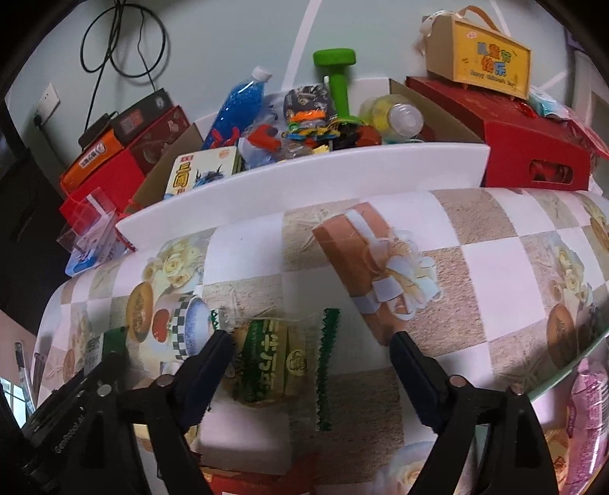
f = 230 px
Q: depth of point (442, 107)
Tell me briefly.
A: 23.6 centimetres or so.
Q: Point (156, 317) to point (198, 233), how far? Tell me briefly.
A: approx 8.1 centimetres
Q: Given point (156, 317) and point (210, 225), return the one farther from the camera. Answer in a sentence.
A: Point (210, 225) is further.
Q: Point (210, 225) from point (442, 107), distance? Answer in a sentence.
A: They're about 34.4 centimetres apart.
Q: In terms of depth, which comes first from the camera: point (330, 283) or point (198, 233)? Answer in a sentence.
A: Point (330, 283) is closer.
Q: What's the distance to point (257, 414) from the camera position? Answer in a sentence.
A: I'd say 11.1 centimetres.
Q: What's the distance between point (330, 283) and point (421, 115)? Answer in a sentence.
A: They're about 21.8 centimetres apart.
